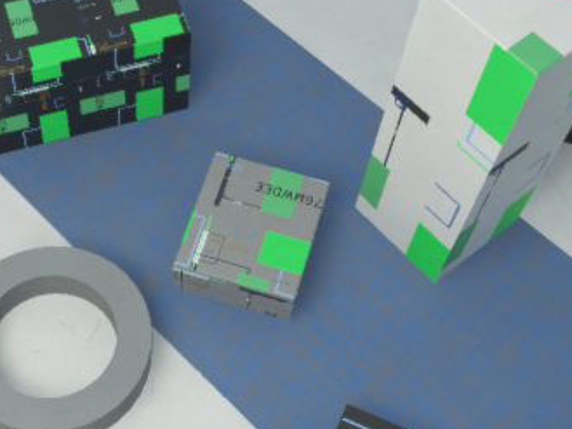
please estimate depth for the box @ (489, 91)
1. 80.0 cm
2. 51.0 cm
2

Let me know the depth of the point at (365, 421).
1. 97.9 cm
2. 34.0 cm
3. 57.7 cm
3

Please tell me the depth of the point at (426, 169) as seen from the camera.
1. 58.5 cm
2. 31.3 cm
1

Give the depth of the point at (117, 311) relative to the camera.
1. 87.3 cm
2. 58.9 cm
2

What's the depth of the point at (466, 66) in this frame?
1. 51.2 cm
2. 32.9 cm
1

